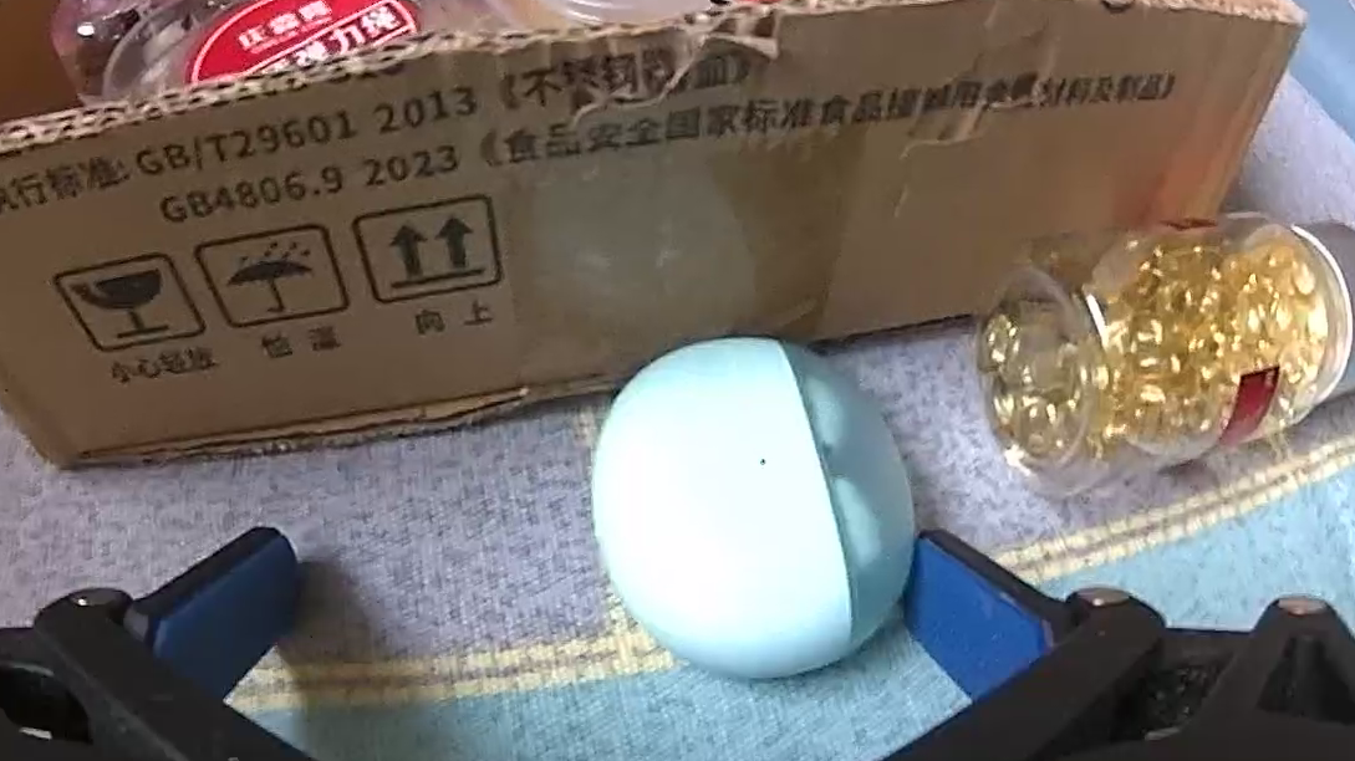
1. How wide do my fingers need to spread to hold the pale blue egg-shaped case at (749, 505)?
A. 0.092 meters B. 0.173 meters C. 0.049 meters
C.
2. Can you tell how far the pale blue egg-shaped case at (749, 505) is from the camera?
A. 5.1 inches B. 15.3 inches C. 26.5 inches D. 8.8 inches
A.
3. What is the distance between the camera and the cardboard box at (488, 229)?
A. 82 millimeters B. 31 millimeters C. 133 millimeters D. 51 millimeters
C.
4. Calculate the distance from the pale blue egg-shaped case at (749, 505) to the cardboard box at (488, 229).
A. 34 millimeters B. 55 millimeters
B.
